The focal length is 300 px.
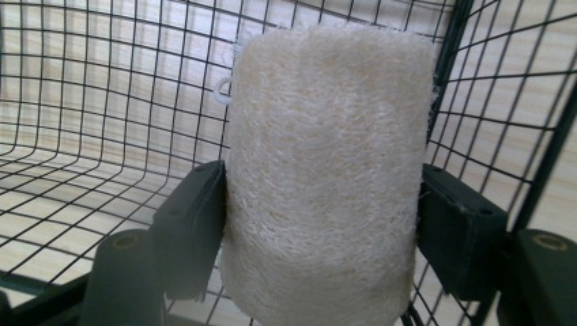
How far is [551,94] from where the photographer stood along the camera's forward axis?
0.131 meters

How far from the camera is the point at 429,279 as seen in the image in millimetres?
159

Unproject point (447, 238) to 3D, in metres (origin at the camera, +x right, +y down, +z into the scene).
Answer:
(0.040, 0.019, 0.075)

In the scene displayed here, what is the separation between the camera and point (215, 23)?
0.143m

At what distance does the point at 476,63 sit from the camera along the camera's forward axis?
13.1 centimetres

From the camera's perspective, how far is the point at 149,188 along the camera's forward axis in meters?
0.167

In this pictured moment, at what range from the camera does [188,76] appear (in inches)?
5.91

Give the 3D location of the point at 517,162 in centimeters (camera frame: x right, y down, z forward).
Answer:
(10.9, 0.0, 13.9)

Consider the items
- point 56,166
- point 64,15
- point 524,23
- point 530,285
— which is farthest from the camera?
point 56,166

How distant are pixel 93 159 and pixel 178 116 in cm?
5.8

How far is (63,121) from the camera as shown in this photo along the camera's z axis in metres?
0.165

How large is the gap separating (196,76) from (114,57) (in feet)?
0.148

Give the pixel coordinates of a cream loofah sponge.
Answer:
(327, 177)

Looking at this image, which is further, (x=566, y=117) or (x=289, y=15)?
(x=289, y=15)

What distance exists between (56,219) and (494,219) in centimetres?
22.1

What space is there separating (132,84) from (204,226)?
4.51 inches

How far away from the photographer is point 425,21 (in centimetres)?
13.1

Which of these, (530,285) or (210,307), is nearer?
(530,285)
